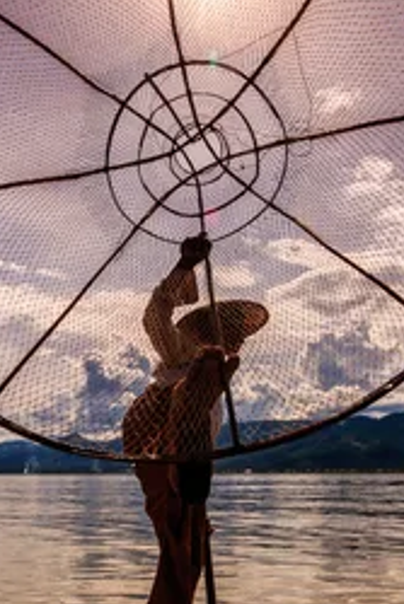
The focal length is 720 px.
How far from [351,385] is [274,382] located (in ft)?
1.74

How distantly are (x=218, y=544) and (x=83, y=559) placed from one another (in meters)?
4.66

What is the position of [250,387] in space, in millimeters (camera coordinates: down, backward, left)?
(473, -3926, -264)

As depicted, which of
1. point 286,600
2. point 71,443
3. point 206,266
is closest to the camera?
point 71,443

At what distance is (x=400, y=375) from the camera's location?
346 centimetres

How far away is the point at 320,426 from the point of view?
136 inches

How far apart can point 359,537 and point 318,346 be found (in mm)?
20107

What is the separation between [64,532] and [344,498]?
1064 inches

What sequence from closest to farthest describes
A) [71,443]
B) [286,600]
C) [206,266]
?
[71,443]
[206,266]
[286,600]

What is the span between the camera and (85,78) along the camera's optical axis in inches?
171

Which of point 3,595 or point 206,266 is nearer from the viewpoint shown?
point 206,266

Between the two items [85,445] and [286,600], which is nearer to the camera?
[85,445]

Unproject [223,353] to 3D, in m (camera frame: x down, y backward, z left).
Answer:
(0.26, -3.55, -0.11)

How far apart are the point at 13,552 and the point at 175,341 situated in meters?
17.3

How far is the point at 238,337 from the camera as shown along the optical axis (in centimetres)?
393

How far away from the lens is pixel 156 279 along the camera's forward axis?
14.7 ft

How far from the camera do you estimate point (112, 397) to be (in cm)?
407

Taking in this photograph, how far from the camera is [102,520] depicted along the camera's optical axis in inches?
1198

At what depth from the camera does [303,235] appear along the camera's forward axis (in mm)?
4372

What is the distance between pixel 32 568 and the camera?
1584 cm

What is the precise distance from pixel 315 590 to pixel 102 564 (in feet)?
18.8

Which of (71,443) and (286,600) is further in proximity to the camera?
(286,600)

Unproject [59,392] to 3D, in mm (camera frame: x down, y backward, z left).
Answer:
(506, -3980, 786)
